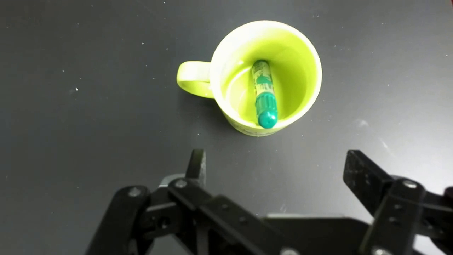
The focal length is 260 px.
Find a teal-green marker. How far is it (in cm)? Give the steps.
Location: (264, 88)
Edge pixels: (256, 95), (274, 92)
Apparent size = sqrt((274 - 256)**2 + (95 - 92)**2) = 18 px
True size ~ 1.5 cm
Distance from the camera = focal length * true size / apparent size = 260 * 1.5 / 18 = 21.7 cm
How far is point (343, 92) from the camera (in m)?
0.29
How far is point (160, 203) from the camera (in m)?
0.11
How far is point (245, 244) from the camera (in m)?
0.07
